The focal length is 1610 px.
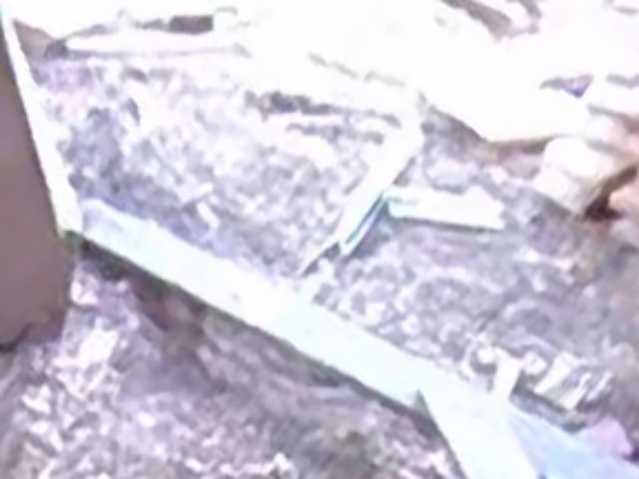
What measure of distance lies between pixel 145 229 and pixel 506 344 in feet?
0.950

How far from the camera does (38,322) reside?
3.618 feet

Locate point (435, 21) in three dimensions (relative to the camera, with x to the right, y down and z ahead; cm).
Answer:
(12.3, -23.1, 173.2)

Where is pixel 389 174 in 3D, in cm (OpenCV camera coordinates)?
(5.9, -5.6, 138.5)

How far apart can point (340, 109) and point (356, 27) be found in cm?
18.3

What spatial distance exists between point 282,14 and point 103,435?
72.4 cm

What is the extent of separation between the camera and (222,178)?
134.2cm

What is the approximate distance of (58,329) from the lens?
3.653ft

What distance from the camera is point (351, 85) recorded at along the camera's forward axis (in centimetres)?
154.3

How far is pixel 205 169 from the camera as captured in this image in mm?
1353

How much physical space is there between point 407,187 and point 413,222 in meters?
0.056

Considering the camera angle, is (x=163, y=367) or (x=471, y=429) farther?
(x=163, y=367)

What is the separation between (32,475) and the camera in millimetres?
988

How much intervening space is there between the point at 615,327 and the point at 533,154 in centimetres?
25.5

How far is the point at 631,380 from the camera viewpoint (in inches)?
45.33

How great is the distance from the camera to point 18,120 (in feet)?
3.313

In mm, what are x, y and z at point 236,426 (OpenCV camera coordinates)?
(-54, 123, 1053)

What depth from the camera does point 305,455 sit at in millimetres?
1040

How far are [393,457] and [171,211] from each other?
328mm
